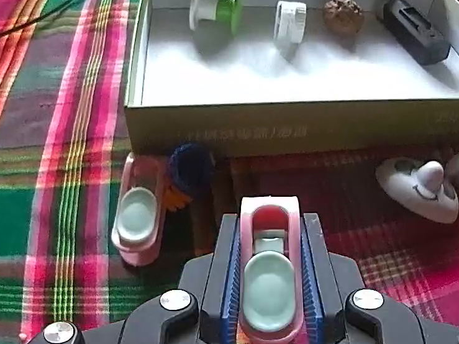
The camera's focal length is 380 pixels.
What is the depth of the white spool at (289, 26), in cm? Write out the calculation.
Actual span: about 2.8 cm
Edges: (288, 44), (291, 2)
Apparent span = sqrt((291 - 288)^2 + (44 - 2)^2) = 42 px
Depth = focal length * actual span / apparent span = 380 * 2.8 / 42 = 25.3 cm
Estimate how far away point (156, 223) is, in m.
0.137
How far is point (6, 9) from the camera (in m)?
0.258
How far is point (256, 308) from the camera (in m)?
0.097
